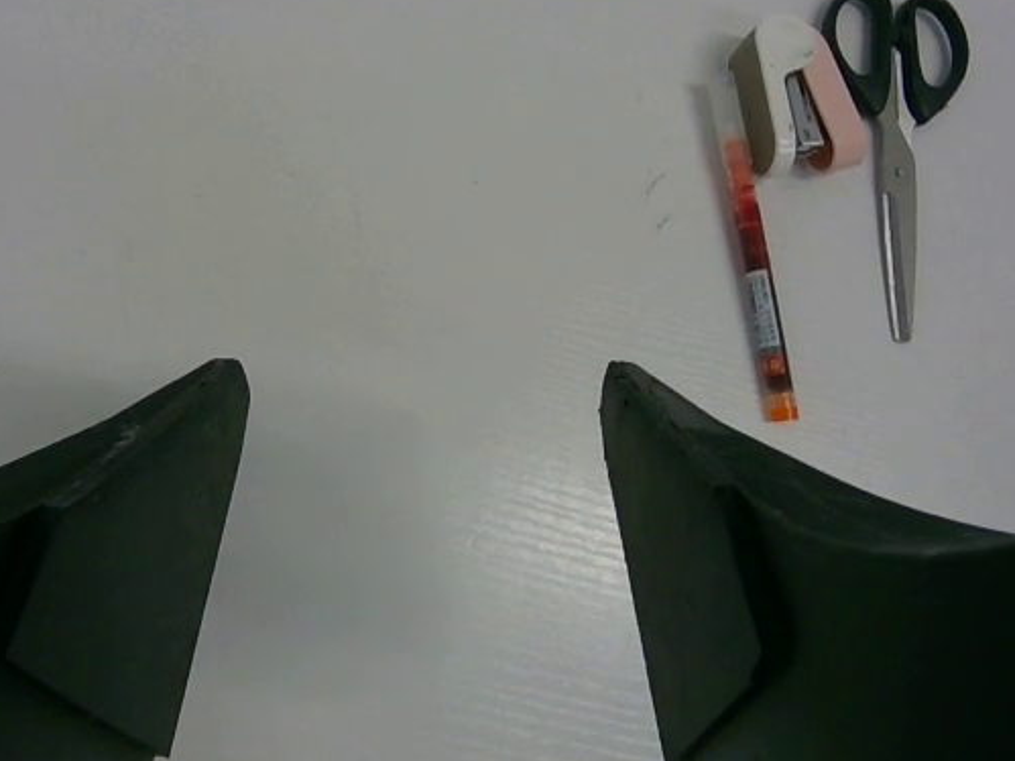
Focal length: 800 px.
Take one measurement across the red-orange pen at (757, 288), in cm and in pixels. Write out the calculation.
Physical span: about 14.5 cm
Opposite edges: (719, 77), (782, 421)
Apparent span = sqrt((782 - 719)^2 + (421 - 77)^2) = 350 px
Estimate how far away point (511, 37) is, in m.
0.33
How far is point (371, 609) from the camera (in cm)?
26.9
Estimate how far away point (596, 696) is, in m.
0.27
